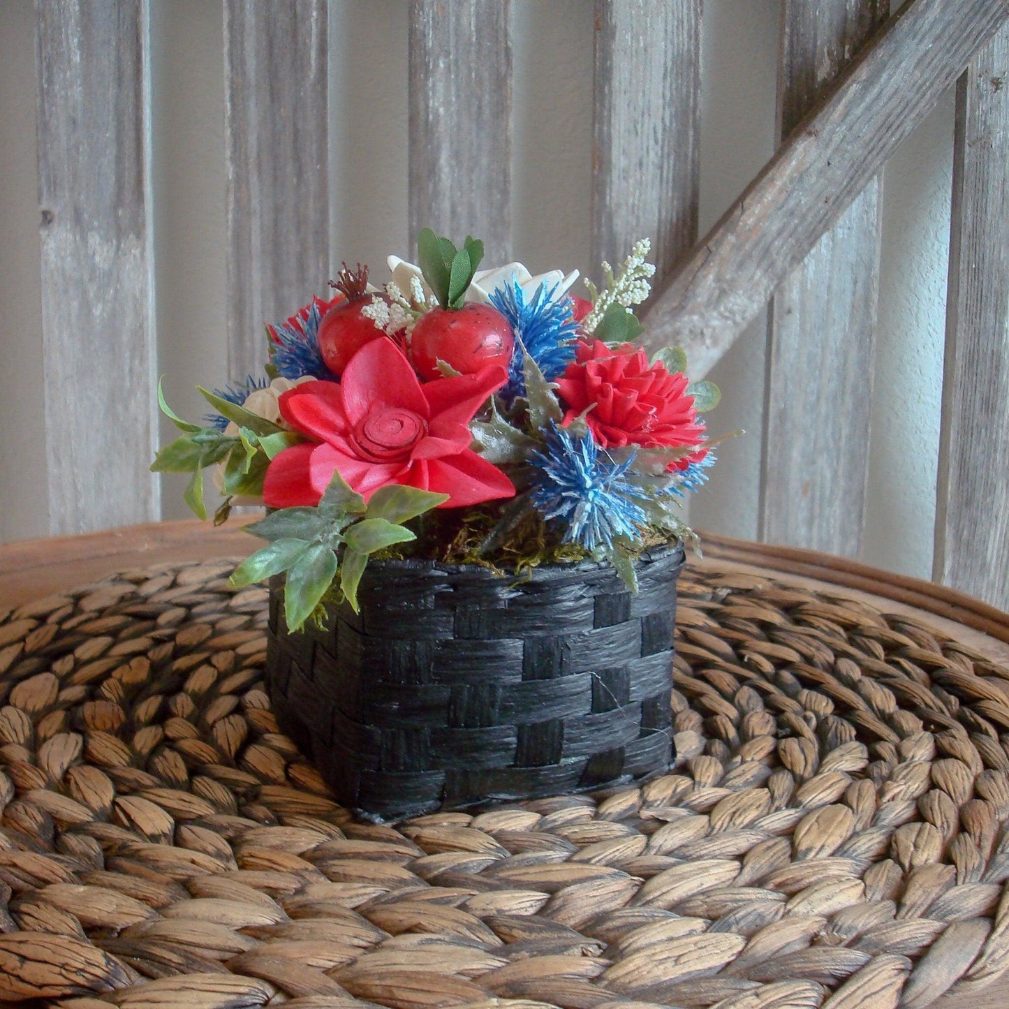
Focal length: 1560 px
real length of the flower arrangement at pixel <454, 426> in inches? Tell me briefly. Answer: Maybe 7.0 inches.
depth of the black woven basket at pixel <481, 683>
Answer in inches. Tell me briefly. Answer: Close to 19.4 inches.
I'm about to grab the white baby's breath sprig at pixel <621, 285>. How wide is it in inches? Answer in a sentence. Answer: I'd say 0.7 inches.
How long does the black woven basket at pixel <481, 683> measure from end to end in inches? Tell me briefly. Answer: Somewhere around 5.0 inches.
